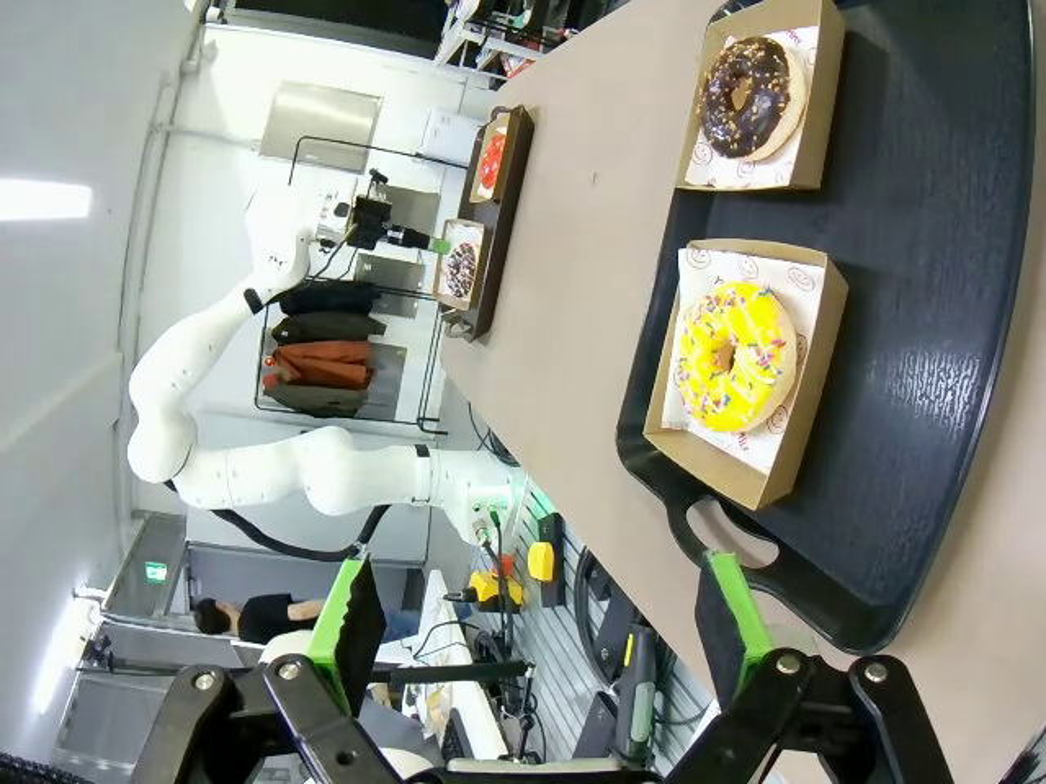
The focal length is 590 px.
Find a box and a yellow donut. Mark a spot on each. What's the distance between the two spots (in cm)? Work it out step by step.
Box: pixel (746, 485), depth ~ 32.6 cm
Yellow donut: pixel (736, 371), depth ~ 33.3 cm
Offset across the image ~ 6.7 cm
Depth offset = 33.3 - 32.6 = 0.7 cm
Distance = sqrt(offset across the image**2 + depth offset**2) = sqrt(6.7**2 + 0.7**2) = 6.7 cm
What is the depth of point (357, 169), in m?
3.987
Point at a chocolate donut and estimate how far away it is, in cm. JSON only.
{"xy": [754, 97], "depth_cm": 33.0}
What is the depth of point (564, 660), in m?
0.850
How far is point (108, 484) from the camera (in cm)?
347.1
